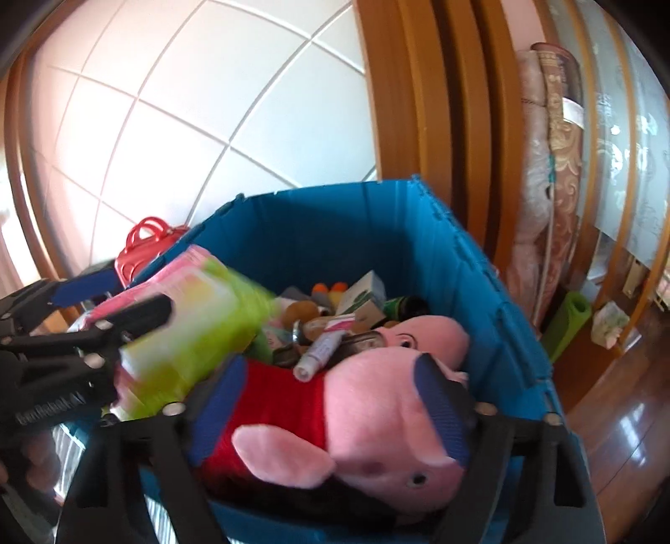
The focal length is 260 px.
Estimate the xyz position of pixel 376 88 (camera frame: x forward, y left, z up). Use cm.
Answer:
(51.4, -12.1, 50.2)

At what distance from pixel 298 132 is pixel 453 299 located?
0.666 meters

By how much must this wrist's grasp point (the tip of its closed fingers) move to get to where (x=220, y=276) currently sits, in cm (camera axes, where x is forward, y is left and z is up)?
(5.8, 8.5, 4.3)

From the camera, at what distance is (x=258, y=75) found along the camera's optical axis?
0.550m

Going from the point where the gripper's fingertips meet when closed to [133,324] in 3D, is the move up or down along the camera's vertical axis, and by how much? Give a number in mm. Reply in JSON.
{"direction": "up", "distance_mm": 19}

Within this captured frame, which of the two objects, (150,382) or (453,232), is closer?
(150,382)

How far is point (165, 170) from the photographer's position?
2.202 feet

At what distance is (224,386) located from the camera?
0.087 m

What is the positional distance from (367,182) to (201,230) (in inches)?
13.24

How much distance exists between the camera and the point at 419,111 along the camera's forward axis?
534 millimetres

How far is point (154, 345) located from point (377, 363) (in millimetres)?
130

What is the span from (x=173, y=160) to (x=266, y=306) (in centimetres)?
77.3

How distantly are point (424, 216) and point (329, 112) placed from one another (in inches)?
19.69

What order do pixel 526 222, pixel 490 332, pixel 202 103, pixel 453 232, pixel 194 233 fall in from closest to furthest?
pixel 490 332 < pixel 453 232 < pixel 194 233 < pixel 202 103 < pixel 526 222

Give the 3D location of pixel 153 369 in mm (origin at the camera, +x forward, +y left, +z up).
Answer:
(120, 103, -49)

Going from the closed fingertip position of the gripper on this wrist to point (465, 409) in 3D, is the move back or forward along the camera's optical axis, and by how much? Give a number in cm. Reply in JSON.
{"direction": "back", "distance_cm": 5.8}

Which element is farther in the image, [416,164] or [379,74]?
[416,164]

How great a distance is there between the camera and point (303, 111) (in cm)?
62.9

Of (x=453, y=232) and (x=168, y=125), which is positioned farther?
(x=168, y=125)

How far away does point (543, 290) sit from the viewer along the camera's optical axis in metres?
0.777

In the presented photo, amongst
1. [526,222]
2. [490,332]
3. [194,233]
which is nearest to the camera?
[490,332]

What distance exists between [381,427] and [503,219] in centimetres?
85.3

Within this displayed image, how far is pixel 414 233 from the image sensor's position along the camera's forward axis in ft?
1.510

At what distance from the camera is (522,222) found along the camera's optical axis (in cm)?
69.2

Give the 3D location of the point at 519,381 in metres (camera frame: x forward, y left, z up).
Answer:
(0.109, -0.108, -0.054)

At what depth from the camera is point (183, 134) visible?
24.33 inches

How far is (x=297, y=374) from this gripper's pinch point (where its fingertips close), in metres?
0.031
